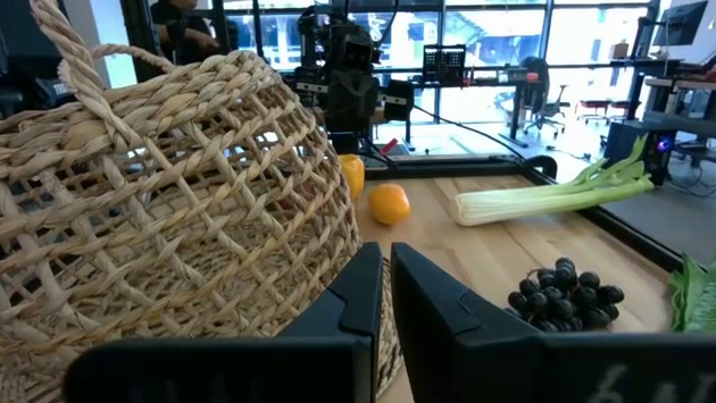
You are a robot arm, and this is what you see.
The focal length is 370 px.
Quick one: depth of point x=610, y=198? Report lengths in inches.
21.3 inches
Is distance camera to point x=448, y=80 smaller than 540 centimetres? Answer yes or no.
yes
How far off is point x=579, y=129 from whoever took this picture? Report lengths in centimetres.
369.2 centimetres
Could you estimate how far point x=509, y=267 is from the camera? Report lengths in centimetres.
41.9 centimetres
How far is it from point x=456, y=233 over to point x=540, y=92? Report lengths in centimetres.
357.4 centimetres
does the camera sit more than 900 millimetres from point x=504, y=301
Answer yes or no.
no
